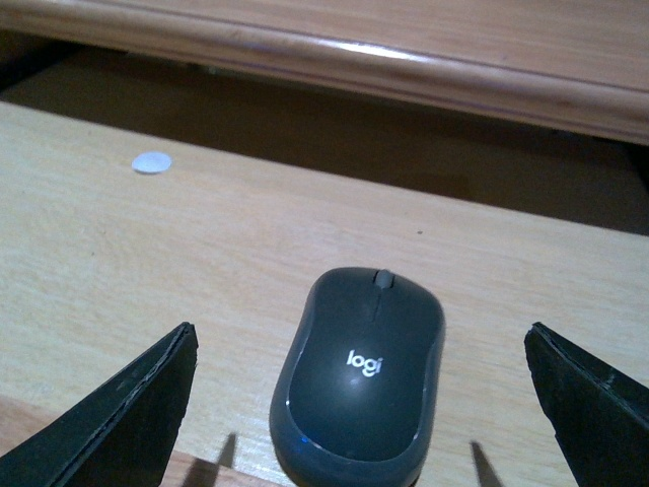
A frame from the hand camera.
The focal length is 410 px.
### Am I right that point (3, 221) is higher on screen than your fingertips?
yes

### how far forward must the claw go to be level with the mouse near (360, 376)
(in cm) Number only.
1.8

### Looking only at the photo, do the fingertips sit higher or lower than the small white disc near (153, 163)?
lower

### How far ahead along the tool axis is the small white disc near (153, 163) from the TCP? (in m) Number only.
0.180

